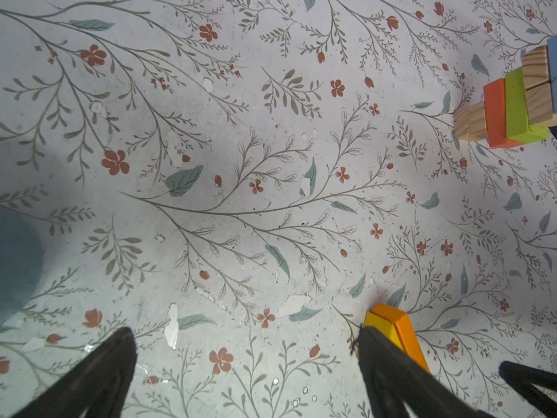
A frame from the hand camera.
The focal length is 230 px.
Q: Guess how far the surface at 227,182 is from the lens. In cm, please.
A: 19.2 cm
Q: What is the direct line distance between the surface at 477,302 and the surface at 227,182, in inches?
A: 12.0 in
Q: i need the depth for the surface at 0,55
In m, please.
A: 0.137 m
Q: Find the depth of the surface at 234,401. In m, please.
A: 0.186 m
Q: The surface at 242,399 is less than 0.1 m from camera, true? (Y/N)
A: N
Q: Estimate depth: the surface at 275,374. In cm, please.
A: 20.0 cm
